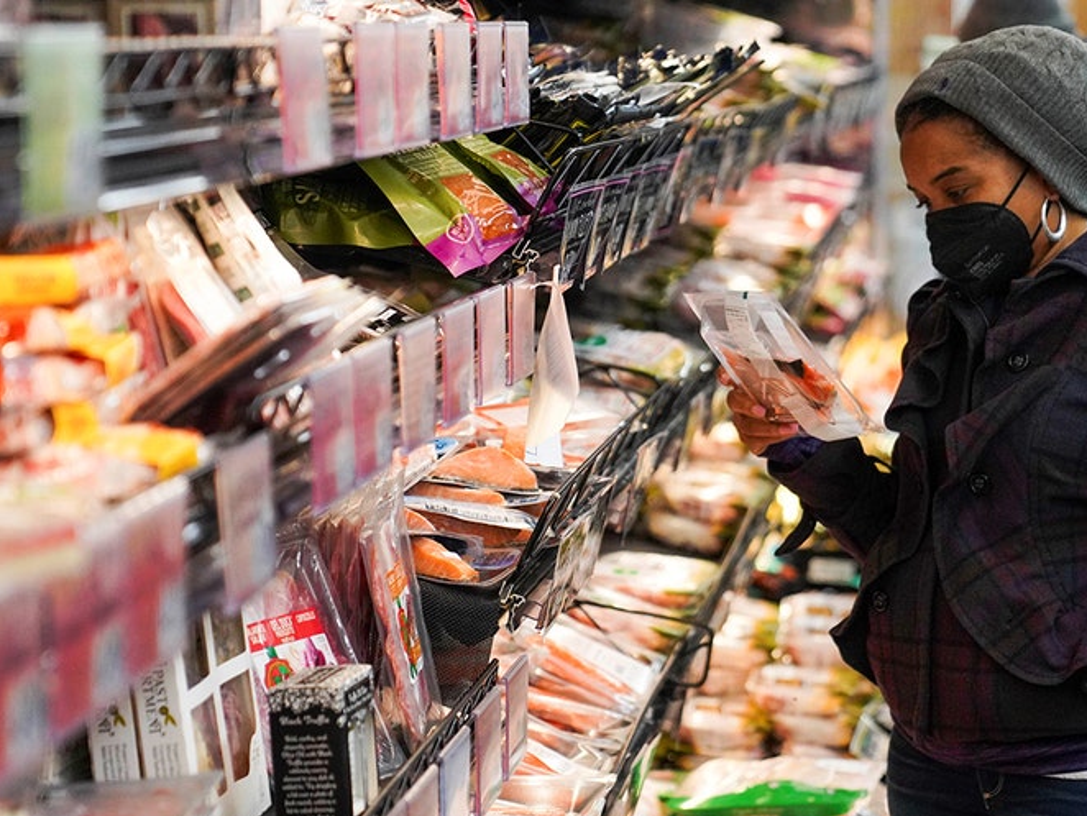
**Which object, the surface at <138, 18> or the green snack bag at <447, 207>, has more distance to the camera?**
The green snack bag at <447, 207>

**What is the distance between the orange food package at <488, 470> and the black face mask at <981, 245>, measured point to point in meters?**
0.52m

**Depth reading at the plastic-wrapped food package at <383, 603> in meters?**
2.09m

**the depth at the clear plastic package at <779, 363> in meters?**
2.44m

